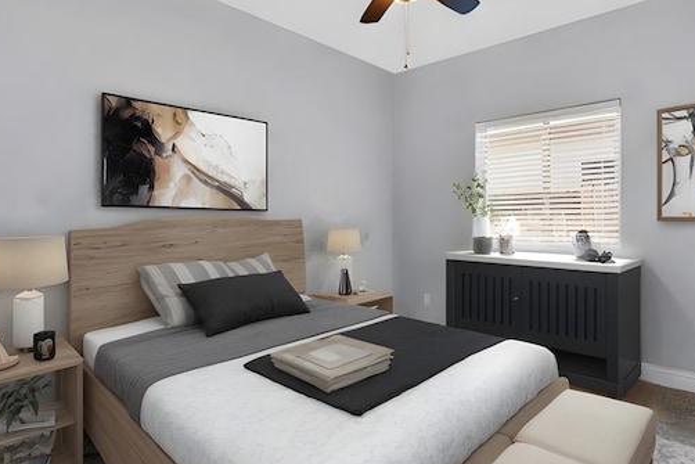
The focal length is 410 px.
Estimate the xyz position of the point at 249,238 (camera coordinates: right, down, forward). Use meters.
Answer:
(-0.73, 0.05, 3.21)

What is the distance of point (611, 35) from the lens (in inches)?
114

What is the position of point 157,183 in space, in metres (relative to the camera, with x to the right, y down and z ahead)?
(-1.23, -0.32, 2.80)

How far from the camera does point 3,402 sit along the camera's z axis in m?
2.20

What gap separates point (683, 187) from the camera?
8.52 ft

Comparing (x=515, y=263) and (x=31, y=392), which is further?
(x=515, y=263)

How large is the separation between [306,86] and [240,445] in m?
3.10

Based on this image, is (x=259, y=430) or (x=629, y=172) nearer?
(x=259, y=430)

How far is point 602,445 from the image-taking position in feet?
4.51

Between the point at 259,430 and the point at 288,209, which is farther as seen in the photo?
the point at 288,209

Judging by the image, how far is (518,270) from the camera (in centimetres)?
304

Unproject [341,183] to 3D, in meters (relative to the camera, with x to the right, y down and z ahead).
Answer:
(-0.05, -0.47, 3.98)

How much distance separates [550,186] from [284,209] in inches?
89.2

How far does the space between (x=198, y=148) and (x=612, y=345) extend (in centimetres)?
310

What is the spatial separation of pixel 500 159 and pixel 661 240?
1.43 m

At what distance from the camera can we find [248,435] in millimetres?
1266

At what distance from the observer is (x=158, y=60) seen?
2.81 metres

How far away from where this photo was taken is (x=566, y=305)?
109 inches

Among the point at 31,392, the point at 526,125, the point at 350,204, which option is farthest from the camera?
the point at 350,204

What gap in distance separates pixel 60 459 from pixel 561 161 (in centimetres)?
376

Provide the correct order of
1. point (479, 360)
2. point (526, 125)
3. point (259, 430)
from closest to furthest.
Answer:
point (259, 430), point (479, 360), point (526, 125)

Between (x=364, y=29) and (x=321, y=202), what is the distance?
1.54 m

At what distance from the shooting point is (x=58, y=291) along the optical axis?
2.48m
